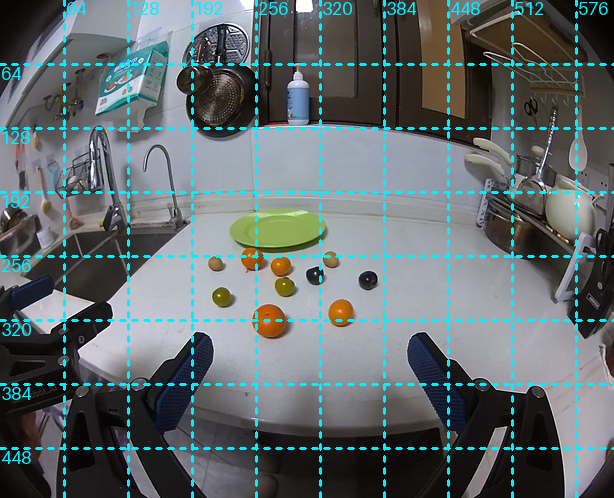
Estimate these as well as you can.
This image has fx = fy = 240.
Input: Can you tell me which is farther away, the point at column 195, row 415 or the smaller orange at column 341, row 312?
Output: I think the smaller orange at column 341, row 312.
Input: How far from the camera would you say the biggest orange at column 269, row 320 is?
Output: Depth: 262 millimetres.
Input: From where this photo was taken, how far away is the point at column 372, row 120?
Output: Close to 572 millimetres.
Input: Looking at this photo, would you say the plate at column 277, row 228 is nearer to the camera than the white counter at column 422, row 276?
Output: no
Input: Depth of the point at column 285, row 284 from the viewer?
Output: Somewhere near 336 millimetres.
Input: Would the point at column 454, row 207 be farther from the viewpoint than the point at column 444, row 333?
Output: yes
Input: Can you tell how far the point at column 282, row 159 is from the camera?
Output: Around 593 millimetres.
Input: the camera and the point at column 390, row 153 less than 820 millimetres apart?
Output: yes
